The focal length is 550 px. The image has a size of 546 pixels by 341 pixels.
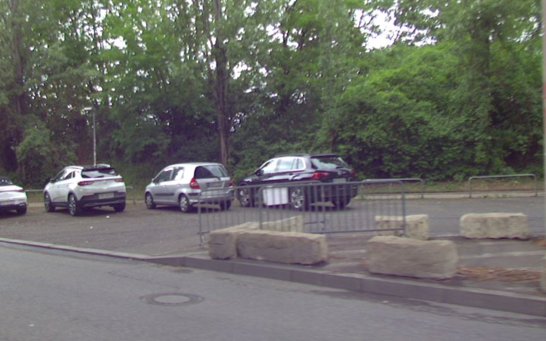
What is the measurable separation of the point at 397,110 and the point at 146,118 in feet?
42.0

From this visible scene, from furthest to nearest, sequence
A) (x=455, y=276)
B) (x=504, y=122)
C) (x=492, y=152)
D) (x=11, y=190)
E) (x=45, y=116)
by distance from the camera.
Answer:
(x=45, y=116) > (x=504, y=122) > (x=492, y=152) > (x=11, y=190) > (x=455, y=276)

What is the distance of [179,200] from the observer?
17117 mm

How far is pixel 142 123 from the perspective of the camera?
96.9 ft

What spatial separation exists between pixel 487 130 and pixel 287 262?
1912cm

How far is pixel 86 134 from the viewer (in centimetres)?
3396

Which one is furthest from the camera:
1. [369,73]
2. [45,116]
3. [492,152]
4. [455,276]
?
[369,73]

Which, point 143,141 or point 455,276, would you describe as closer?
point 455,276

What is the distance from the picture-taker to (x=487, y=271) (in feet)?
26.5

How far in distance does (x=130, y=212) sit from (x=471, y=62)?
55.1 ft

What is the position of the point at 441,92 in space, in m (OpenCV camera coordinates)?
(7.71, -3.57, 27.85)

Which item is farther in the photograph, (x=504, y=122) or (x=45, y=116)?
(x=45, y=116)

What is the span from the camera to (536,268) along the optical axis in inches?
324

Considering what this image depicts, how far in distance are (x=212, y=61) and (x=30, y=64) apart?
979 centimetres

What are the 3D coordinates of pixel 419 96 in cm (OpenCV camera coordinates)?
(643, -321, 2654)

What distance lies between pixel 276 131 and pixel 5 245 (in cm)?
1806

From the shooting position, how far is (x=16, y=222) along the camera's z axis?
1734 cm

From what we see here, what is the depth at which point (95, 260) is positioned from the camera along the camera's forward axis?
1042 centimetres

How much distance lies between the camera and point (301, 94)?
98.2ft

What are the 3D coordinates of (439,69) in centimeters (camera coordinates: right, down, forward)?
(800, -485, 2935)

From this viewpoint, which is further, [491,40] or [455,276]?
[491,40]

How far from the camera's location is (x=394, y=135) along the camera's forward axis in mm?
25193

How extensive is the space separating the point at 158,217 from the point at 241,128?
16.0 meters
